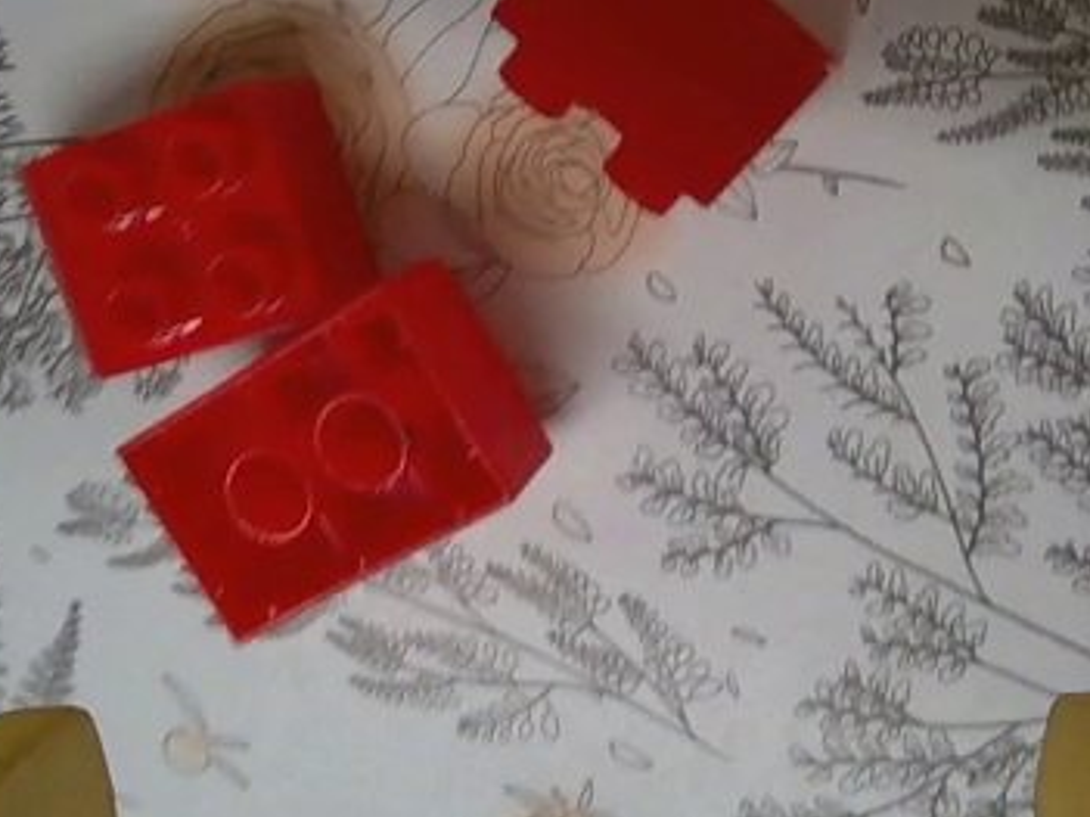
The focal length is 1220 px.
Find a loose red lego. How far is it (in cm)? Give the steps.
Location: (330, 451)
Edge pixels: (185, 557), (504, 354)
Apparent span = sqrt((504 - 185)**2 + (557 - 354)**2) = 378 px
Actual span ~ 5.1 cm
Depth = focal length * actual span / apparent span = 1220 * 5.1 / 378 = 16.5 cm
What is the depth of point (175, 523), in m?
0.162
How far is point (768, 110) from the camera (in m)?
0.123
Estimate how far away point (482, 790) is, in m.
0.187
